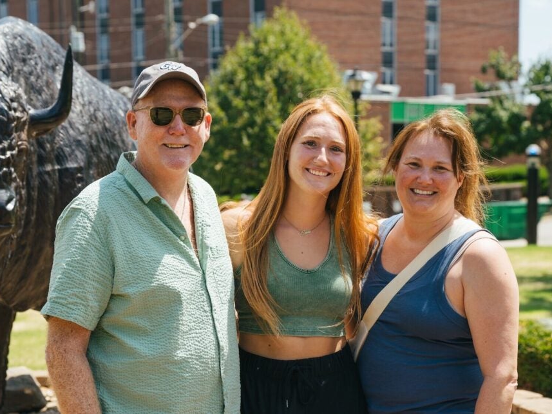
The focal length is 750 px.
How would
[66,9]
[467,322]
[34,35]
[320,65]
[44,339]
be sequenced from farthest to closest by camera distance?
[66,9] > [320,65] > [44,339] > [34,35] > [467,322]

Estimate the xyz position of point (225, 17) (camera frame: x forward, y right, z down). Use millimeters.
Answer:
(38241, -2553, -9650)

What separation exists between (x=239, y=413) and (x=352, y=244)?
827 mm

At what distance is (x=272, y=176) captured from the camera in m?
3.00

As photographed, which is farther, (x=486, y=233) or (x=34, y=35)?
(x=34, y=35)

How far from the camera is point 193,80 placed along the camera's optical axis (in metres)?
2.46

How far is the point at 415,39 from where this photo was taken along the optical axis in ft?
134

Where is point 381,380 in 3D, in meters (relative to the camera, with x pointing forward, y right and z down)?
(2.88, 0.40, 0.66)

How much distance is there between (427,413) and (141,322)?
45.5 inches

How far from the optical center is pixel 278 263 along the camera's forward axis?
284 centimetres

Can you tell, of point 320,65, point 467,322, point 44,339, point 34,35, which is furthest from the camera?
point 320,65

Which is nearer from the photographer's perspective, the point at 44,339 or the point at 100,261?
the point at 100,261

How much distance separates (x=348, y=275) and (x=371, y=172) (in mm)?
21115

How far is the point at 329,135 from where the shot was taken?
2897 mm

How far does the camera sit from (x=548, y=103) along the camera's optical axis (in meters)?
34.5

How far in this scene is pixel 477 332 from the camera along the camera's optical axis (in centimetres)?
270

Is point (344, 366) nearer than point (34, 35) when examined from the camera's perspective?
Yes

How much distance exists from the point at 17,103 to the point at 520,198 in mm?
27050

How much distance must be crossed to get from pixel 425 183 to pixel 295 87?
22.4 m

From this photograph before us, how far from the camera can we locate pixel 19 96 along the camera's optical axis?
4003mm

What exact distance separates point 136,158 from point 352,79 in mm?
12255

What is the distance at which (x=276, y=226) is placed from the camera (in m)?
2.96

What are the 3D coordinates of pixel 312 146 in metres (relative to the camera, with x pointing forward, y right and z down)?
(2.91, 0.14, -0.23)
